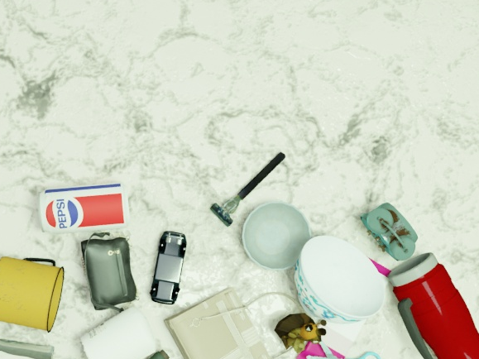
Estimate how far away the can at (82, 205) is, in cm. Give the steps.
Edges: (38, 212), (127, 205)
Physical size across the line of sight ≈ 13.5 cm
Apparent size = √((127 − 38)² + (212 − 205)²) = 89 px
Focal length ≈ 760 px
Depth = focal length × physical size / apparent size = 760 × 13.5 / 89 = 115.3 cm
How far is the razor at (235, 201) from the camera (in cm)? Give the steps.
Edges: (218, 218), (283, 153)
Physical size across the line of sight ≈ 14.4 cm
Apparent size = √((283 − 218)² + (218 − 153)²) = 92 px
Depth = focal length × physical size / apparent size = 760 × 14.4 / 92 = 119.0 cm
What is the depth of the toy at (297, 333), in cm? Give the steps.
Edges: (274, 330), (326, 330)
Physical size across the line of sight ≈ 7.6 cm
Apparent size = 326 − 274 = 52 px
Depth = focal length × physical size / apparent size = 760 × 7.6 / 52 = 111.1 cm
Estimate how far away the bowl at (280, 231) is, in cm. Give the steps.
Edges: (241, 235), (311, 236)
Physical size across the line of sight ≈ 10.9 cm
Apparent size = √((311 − 241)² + (236 − 235)²) = 70 px
Depth = focal length × physical size / apparent size = 760 × 10.9 / 70 = 118.3 cm
